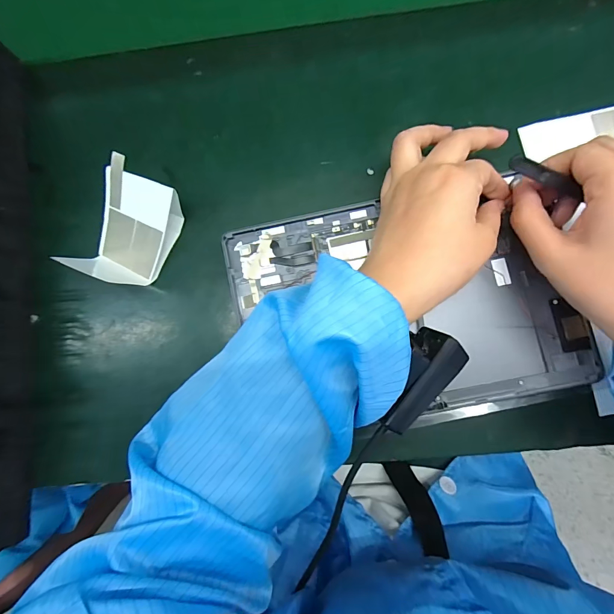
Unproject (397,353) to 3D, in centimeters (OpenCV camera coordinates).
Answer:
(4.9, 2.5, 19.2)

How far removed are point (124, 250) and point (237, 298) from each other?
119 millimetres

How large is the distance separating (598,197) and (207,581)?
1.036 ft

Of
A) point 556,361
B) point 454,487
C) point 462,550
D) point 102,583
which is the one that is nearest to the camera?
point 102,583

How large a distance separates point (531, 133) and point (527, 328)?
0.19m

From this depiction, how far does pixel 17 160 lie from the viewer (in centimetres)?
30.9

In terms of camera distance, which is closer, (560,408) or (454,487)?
(560,408)

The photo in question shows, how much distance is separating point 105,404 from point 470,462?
41.9cm

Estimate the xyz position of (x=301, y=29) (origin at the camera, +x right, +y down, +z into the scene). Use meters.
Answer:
(-0.005, -0.252, 0.320)

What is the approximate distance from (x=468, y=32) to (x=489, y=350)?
0.28m

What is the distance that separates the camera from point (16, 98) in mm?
309

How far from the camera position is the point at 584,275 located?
0.698 ft

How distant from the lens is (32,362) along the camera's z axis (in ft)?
0.99

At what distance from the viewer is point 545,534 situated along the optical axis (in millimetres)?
400

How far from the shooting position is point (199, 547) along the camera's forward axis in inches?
7.66

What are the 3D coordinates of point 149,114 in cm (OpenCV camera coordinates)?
(-14.6, -17.9, 32.9)

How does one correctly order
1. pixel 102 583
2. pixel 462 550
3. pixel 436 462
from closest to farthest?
pixel 102 583 < pixel 462 550 < pixel 436 462

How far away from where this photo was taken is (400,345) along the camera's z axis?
0.19 meters

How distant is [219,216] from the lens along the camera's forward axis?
0.32m

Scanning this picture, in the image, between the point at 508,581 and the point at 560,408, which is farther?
the point at 560,408

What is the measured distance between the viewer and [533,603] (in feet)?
0.67

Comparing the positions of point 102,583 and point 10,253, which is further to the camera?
point 10,253

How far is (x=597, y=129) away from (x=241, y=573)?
0.43m
